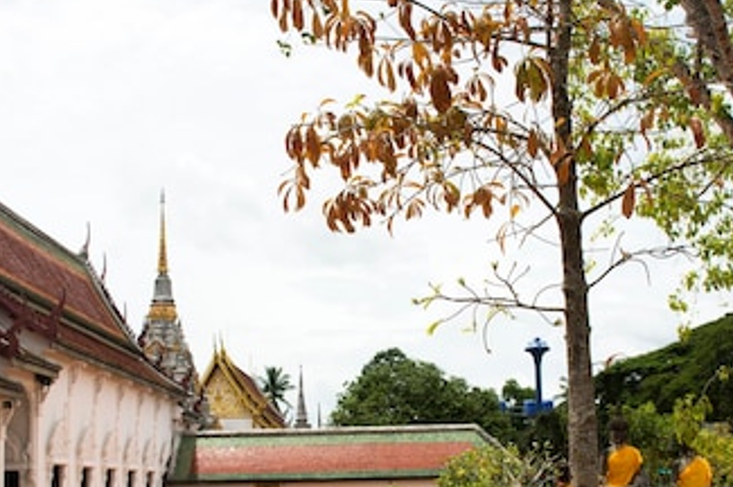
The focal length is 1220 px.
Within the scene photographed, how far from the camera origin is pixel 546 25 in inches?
194

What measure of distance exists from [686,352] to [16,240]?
123 feet

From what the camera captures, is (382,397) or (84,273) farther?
(382,397)

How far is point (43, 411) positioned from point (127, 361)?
8.04m

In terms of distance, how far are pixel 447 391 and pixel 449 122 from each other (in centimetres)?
5130

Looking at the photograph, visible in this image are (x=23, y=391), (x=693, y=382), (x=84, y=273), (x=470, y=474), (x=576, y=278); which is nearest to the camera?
(x=576, y=278)

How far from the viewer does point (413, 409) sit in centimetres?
5484

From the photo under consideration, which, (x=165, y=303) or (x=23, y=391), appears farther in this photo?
(x=165, y=303)

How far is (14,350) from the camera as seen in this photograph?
20.8 meters

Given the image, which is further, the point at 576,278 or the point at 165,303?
the point at 165,303

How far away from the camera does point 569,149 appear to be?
14.9ft

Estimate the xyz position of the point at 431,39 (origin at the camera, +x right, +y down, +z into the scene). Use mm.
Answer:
(243, -755, 4598)

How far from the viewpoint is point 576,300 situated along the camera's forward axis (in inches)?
189

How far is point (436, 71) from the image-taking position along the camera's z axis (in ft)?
14.2

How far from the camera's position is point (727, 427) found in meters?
38.8

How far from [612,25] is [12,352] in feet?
59.3

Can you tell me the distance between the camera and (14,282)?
25.7 m

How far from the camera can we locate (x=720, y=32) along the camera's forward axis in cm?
850

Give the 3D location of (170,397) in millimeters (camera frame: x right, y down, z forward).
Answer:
(-5821, 4582, 35915)

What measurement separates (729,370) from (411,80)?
7024 millimetres

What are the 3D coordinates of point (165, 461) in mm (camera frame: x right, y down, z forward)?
(-5718, 6194, 34359)

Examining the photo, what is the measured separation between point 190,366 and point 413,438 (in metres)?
13.7

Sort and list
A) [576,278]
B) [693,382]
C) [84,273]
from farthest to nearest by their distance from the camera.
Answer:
[693,382] > [84,273] > [576,278]
